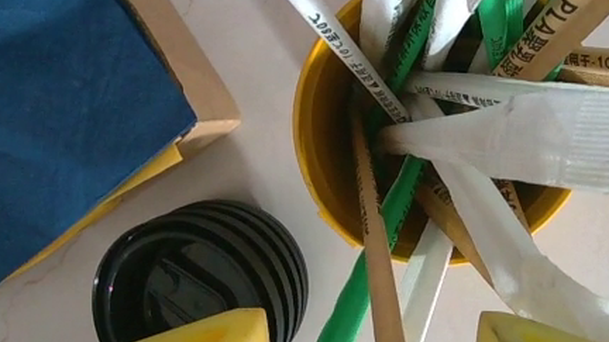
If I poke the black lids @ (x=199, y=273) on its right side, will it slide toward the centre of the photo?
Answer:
no
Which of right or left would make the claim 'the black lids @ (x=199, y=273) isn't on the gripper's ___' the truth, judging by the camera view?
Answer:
right
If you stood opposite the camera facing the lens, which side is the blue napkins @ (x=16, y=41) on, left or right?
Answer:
right
